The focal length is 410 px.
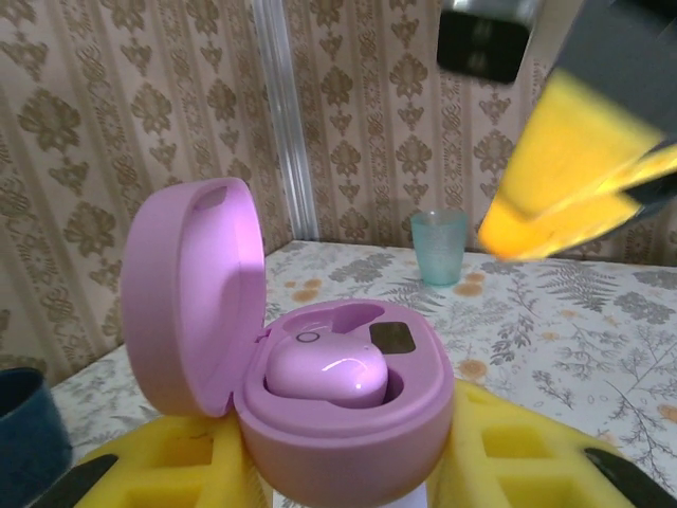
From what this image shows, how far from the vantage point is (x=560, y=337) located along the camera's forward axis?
452 millimetres

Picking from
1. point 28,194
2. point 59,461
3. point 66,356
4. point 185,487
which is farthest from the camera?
point 66,356

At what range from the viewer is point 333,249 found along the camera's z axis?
802 mm

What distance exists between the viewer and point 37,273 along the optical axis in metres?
0.480

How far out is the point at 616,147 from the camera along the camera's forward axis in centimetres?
11.0

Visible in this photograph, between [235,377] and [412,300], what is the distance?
1.685 feet

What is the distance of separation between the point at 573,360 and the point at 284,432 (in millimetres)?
436

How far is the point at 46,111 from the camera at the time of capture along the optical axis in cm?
47.7

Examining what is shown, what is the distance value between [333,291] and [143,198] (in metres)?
0.310

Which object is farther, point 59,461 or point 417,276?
point 417,276

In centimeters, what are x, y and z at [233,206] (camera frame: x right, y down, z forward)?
(-2.6, -1.1, 9.7)

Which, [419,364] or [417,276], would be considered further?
[417,276]

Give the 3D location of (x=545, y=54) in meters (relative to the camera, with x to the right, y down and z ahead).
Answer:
(0.094, -0.092, 0.189)

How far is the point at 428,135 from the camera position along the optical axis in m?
0.717

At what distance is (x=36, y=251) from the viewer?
0.478 meters

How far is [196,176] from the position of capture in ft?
2.203

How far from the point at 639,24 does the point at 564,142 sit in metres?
0.041

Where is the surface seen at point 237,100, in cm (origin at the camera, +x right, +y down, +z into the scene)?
(-18.7, -27.7, 73.5)

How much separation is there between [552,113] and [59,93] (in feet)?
1.851

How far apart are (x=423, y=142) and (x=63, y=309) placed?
59.8 centimetres

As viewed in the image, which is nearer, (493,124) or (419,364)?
(419,364)

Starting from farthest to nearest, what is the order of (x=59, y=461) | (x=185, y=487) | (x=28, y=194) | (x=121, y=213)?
(x=121, y=213)
(x=28, y=194)
(x=59, y=461)
(x=185, y=487)

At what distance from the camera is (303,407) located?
62mm
